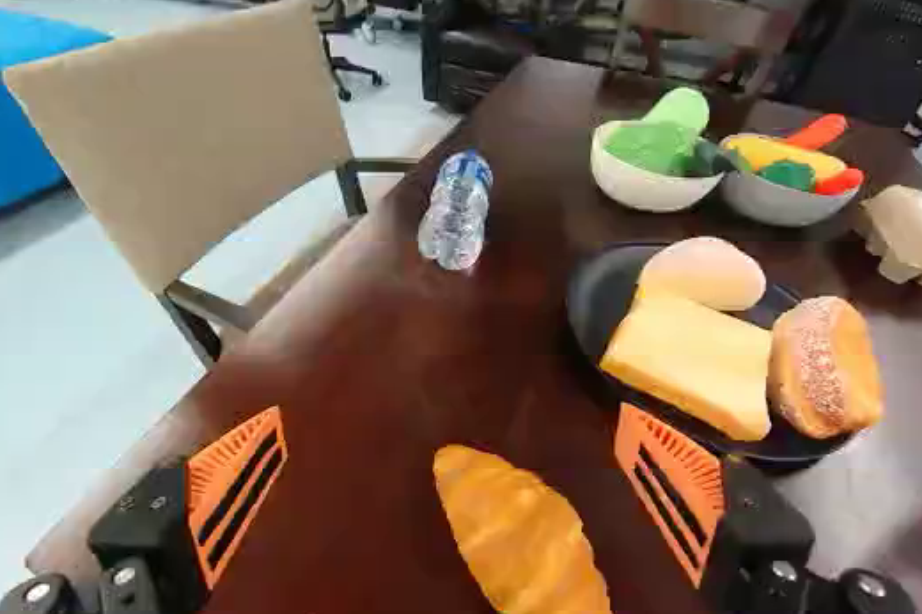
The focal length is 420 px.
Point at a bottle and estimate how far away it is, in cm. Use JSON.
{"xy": [456, 210], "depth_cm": 42.6}
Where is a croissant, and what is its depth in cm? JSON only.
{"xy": [531, 565], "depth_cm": 21.0}
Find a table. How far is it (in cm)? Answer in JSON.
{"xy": [398, 352], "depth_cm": 34.9}
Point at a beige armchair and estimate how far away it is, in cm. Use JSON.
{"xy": [203, 119], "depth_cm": 57.2}
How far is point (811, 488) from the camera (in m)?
0.293
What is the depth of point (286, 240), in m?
1.621
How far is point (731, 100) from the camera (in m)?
0.890
